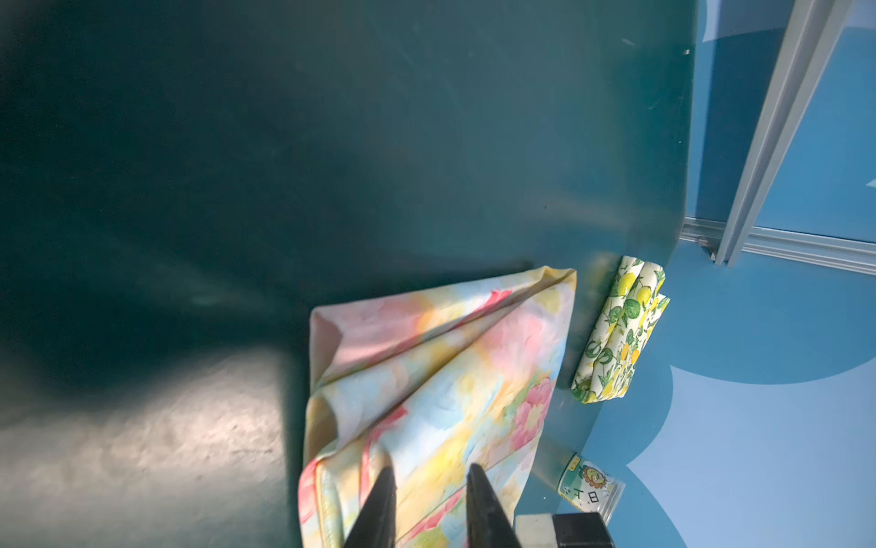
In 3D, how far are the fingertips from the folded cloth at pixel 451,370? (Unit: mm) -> Something like 43 mm.
